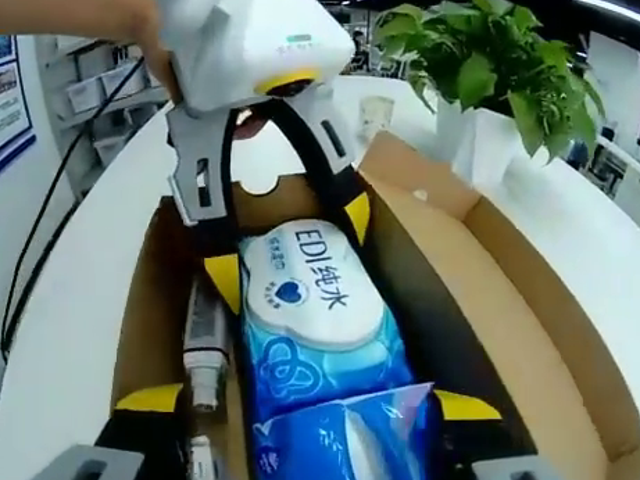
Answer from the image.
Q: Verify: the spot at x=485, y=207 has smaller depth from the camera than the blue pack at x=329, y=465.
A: No.
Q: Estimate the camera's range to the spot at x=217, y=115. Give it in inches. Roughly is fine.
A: About 5in.
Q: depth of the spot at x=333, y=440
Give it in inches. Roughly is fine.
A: About 4in from the camera.
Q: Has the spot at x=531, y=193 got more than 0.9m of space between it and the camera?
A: No.
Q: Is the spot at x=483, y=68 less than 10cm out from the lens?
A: No.
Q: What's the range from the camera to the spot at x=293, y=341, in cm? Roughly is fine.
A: Looks like 14cm.
